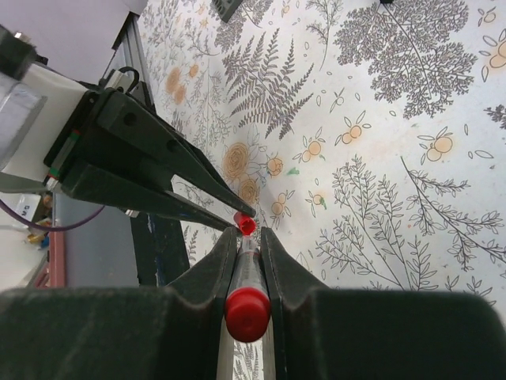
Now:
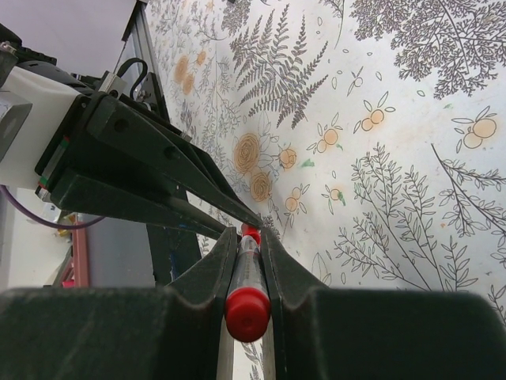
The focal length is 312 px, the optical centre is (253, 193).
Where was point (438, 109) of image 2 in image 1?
[406, 127]
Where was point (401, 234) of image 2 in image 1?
[374, 234]
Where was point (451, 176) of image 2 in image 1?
[416, 184]
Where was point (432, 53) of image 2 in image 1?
[402, 80]
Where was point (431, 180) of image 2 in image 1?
[400, 187]
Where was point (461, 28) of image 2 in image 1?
[425, 61]
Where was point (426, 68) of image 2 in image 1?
[397, 92]
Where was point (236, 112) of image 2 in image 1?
[227, 123]
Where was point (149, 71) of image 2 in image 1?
[140, 80]
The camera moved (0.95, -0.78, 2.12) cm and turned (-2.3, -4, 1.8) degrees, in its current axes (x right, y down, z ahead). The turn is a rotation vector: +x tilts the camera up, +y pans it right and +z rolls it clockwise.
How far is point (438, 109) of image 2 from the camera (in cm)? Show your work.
Match in image 1: (406, 127)
Lens distortion: small
With the camera's turn undone = (406, 127) rotated by (2.3, 4, -1.8) degrees = (433, 106)
Disparity in x = 433 − 438 = -5 px, too small to triangulate
Depth ≈ 17.4 cm
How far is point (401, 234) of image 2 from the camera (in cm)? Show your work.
Match in image 1: (374, 234)
Lens distortion: small
With the camera's turn undone = (374, 234) rotated by (2.3, 4, -1.8) degrees = (400, 218)
Disparity in y = 218 − 234 = -16 px
Pixels from centre = 218 − 193 = 25 px
Depth = (focal length × move down − pixels from centre × move ahead) ÷ disparity = (312 × (-0.78) − 25 × 2.12) ÷ (-16) = (-243.36 − 53) ÷ (-16) = -296.36 ÷ (-16) = 18.5 cm
